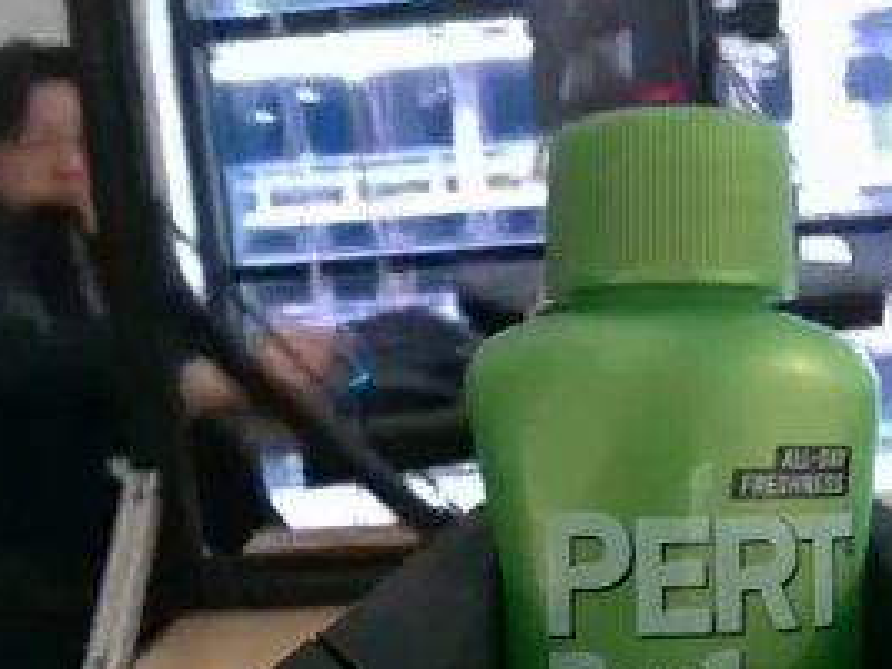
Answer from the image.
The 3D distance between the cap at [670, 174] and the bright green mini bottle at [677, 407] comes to 2.0 cm.
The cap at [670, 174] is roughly 1.5 cm across.
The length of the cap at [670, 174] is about 2.2 cm.
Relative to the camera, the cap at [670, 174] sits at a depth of 9.2 cm.
